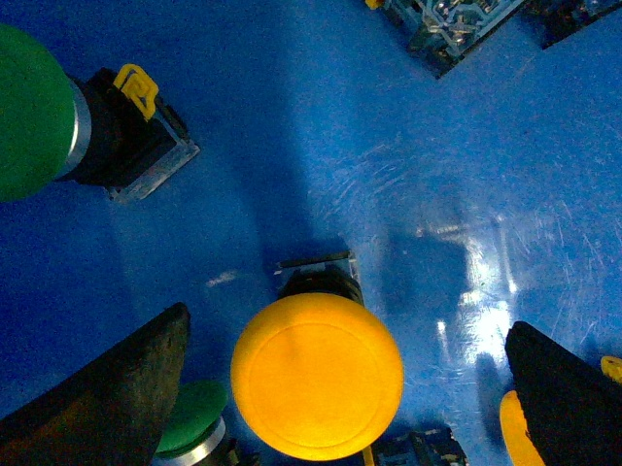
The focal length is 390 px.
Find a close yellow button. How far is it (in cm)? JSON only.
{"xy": [318, 371], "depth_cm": 8.0}
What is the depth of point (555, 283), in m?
0.146
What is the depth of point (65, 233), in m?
0.158
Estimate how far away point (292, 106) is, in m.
0.147
